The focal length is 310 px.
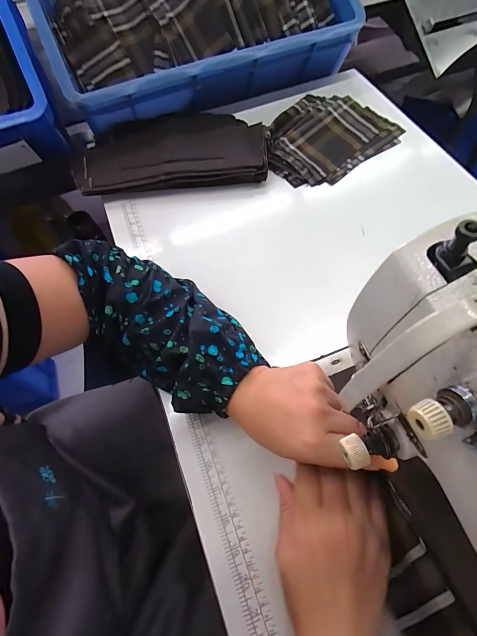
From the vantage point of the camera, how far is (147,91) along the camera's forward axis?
53.0 centimetres

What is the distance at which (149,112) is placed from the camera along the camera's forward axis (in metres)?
0.572

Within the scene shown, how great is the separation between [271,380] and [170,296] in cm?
13.4

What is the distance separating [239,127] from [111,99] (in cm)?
20.3

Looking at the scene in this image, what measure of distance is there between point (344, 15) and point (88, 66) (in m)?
0.449

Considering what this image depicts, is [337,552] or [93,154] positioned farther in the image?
[93,154]

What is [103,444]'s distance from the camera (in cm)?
42.5

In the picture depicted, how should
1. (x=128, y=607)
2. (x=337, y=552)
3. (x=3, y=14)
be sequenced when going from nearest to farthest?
(x=337, y=552) → (x=128, y=607) → (x=3, y=14)

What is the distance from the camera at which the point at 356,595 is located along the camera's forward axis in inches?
7.76

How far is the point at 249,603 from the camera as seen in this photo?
24.8cm

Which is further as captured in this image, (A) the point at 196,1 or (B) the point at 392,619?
(A) the point at 196,1

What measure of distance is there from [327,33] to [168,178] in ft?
1.239

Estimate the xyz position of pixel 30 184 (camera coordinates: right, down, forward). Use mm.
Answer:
(-396, -249, 632)

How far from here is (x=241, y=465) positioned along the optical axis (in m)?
0.304

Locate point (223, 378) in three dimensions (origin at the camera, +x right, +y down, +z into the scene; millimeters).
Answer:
(-13, 56, 273)

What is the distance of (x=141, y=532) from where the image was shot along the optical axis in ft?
1.302

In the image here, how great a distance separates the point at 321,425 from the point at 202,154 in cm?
45.4

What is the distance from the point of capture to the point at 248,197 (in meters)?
0.508

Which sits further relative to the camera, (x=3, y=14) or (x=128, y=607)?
(x=3, y=14)

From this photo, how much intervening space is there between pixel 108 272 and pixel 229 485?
24.1 cm

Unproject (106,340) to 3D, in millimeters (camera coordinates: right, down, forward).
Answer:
(-135, 26, 325)

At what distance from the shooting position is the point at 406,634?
0.206 meters

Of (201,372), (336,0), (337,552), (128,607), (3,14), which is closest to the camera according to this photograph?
(337,552)
